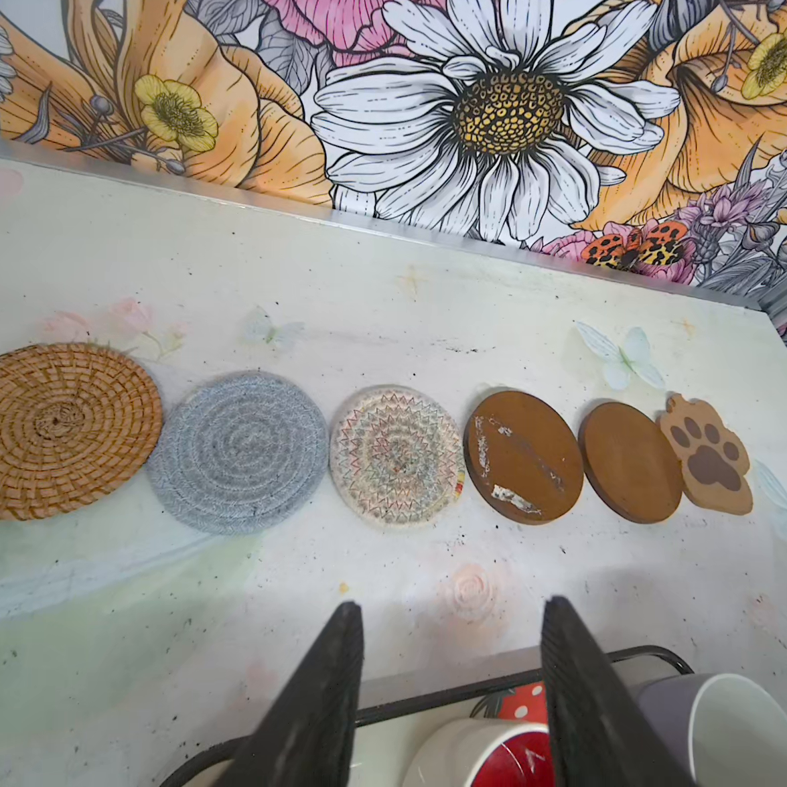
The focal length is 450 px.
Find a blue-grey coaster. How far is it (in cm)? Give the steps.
Location: (241, 453)
Edge pixels: (190, 395), (288, 515)
Size in the image = sqrt((288 - 190)^2 + (515 - 395)^2) = 155 px
True size: about 10.3 cm
Distance = focal length * true size / size in the image = 450 * 10.3 / 155 = 29.9 cm
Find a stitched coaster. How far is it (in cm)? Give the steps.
Location: (393, 450)
Edge pixels: (385, 386), (405, 527)
Size in the image = sqrt((405 - 385)^2 + (527 - 386)^2) = 142 px
True size: about 10.4 cm
Distance = focal length * true size / size in the image = 450 * 10.4 / 142 = 33.0 cm
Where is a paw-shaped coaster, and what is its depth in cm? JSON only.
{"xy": [710, 450], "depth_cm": 47.7}
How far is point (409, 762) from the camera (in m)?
0.250
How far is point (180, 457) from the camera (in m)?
0.284
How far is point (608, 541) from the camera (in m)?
0.379
